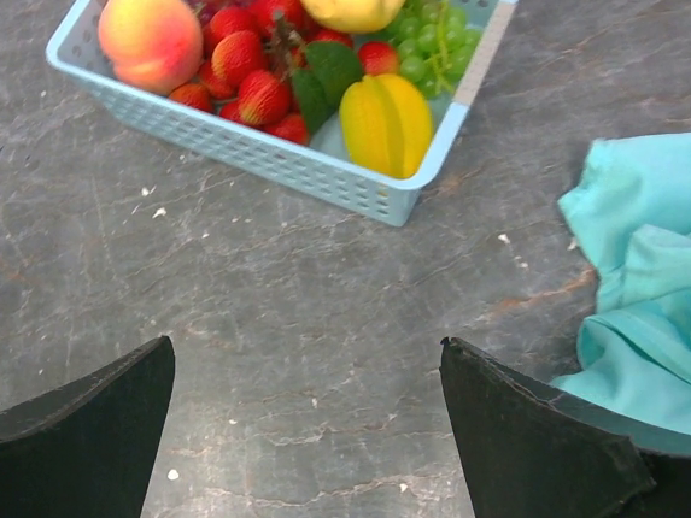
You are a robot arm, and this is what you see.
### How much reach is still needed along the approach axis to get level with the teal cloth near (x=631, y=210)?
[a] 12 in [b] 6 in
b

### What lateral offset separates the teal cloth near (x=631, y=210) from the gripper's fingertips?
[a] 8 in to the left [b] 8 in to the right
b

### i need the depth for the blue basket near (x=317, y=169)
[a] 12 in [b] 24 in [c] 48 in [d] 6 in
a

